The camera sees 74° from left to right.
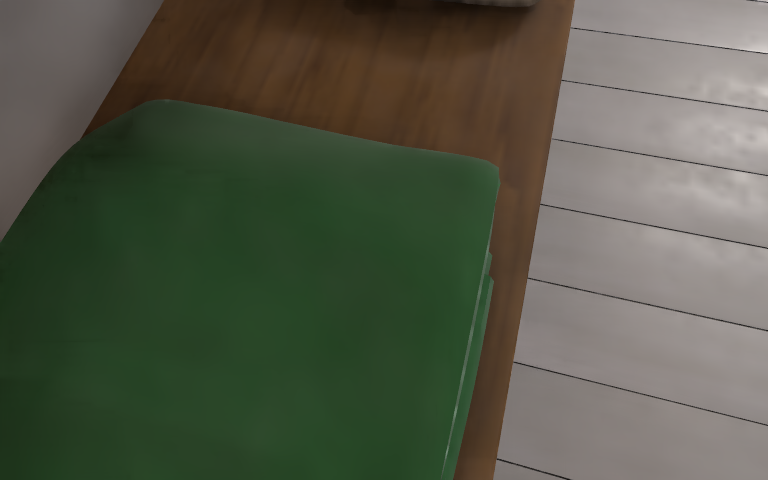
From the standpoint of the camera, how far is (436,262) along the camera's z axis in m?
0.284

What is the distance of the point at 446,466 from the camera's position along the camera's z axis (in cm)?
29.1

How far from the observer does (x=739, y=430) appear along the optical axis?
21.26 inches

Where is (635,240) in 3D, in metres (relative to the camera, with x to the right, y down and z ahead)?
(0.311, 0.001, 0.637)

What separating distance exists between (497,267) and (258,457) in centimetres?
20.6

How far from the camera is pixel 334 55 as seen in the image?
46.8 cm

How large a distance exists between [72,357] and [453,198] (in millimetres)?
232

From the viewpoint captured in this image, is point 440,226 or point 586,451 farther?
point 586,451

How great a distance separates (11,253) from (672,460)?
609 mm

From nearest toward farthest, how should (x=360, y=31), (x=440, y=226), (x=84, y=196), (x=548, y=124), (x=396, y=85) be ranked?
(x=440, y=226), (x=84, y=196), (x=548, y=124), (x=396, y=85), (x=360, y=31)

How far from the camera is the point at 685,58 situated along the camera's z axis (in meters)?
0.747

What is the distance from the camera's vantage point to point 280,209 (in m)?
0.306

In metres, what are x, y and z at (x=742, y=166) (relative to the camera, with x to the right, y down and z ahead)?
(0.465, -0.095, 0.667)

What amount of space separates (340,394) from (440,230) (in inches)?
4.14

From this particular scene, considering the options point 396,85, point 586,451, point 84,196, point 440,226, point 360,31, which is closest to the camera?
point 440,226

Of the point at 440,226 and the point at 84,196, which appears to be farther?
the point at 84,196

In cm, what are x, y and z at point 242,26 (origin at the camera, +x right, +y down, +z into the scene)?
(-13.6, -20.5, 49.3)

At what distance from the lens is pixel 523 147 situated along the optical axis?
1.351ft

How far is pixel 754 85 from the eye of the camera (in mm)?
718

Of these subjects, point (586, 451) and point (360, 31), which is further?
point (586, 451)

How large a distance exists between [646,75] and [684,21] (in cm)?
12.5

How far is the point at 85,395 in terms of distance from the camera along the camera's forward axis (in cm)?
27.1

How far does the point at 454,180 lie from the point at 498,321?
0.345ft
